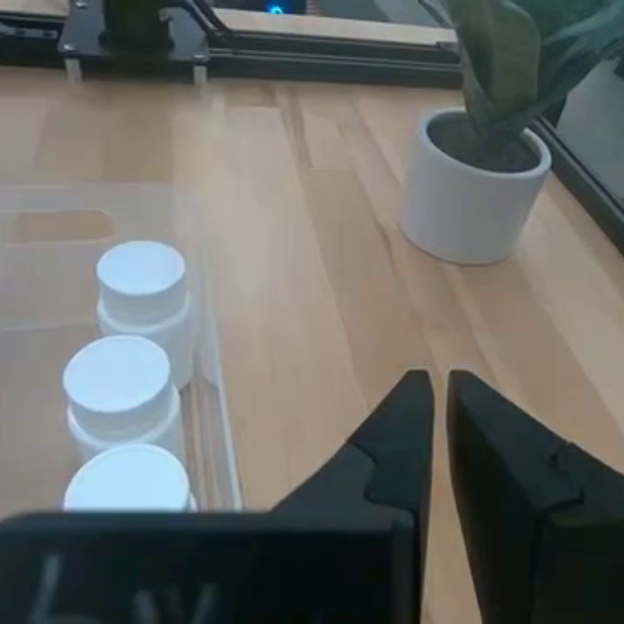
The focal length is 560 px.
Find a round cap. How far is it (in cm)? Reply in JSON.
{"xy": [134, 479], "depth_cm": 17.3}
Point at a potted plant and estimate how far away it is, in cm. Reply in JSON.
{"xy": [534, 42], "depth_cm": 27.4}
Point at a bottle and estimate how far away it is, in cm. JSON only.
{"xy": [122, 396], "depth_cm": 19.5}
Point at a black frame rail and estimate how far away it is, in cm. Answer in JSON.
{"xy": [257, 54], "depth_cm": 55.1}
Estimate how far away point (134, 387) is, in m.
0.199
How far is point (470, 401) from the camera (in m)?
0.091
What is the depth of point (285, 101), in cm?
52.8
